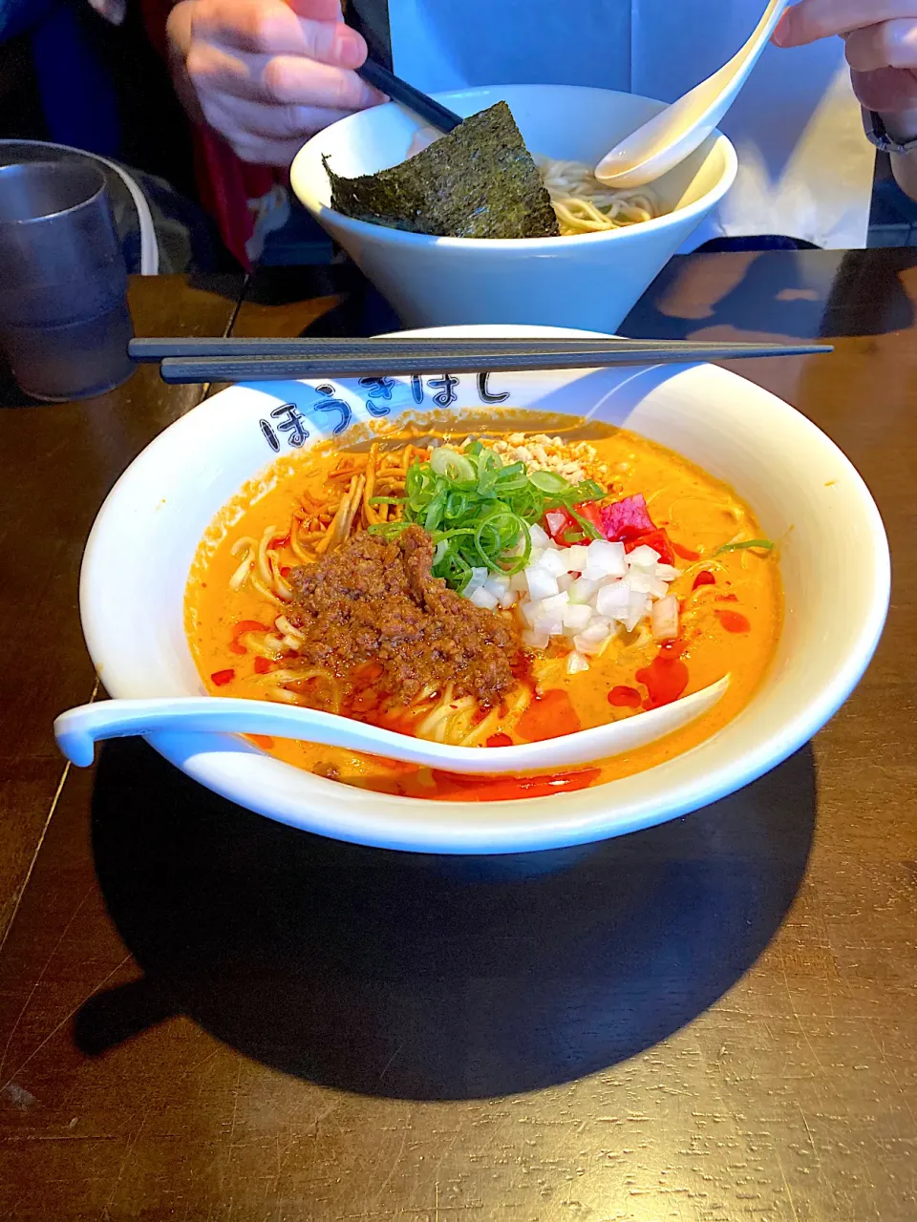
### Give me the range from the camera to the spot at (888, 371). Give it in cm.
about 48.7cm

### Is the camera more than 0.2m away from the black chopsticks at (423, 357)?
yes

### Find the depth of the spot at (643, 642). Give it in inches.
about 14.4in

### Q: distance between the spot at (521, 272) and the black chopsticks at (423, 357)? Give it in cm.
about 6.4cm

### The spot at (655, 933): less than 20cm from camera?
no

